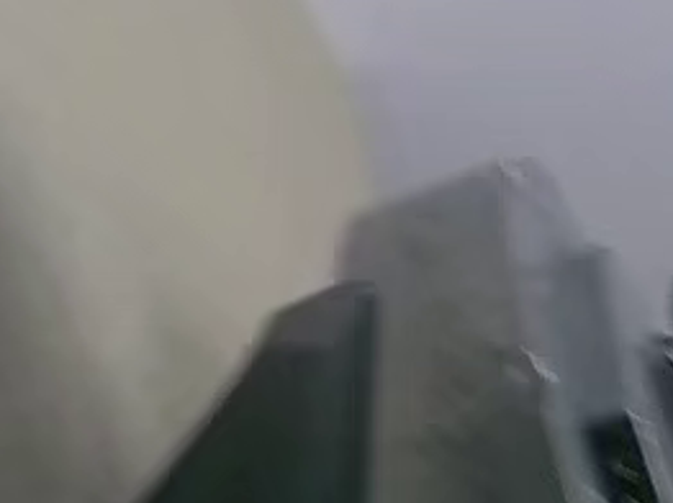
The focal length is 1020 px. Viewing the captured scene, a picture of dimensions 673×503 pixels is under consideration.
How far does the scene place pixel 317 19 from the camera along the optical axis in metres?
0.775

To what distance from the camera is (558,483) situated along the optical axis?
3.95 inches

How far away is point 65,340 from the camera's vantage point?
25.1 cm

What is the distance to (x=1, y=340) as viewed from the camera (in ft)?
0.729

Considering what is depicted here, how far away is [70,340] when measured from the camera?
25.4cm

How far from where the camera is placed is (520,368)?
0.340ft

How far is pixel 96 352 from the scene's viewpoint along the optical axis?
0.264m

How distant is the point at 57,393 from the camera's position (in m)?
0.238

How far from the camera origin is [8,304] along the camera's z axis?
231 millimetres
